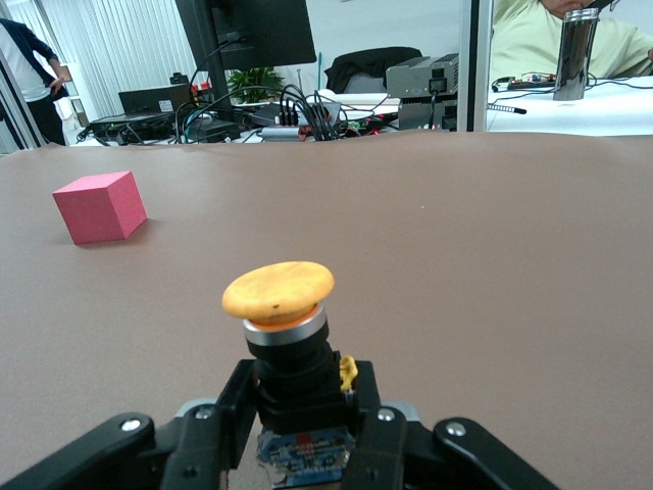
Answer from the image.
The distance from the camera to the spot at pixel (521, 19) is 61 in.
Of the spot at pixel (111, 145) and the spot at pixel (94, 190), the camera is farther from the spot at pixel (111, 145).
The estimated distance from the spot at pixel (94, 190) to the spot at pixel (8, 190) is 18 in.
Out of the spot at pixel (370, 311) and the spot at pixel (8, 190), the one further from the camera is the spot at pixel (8, 190).
The depth at the spot at pixel (286, 394) is 5 in.
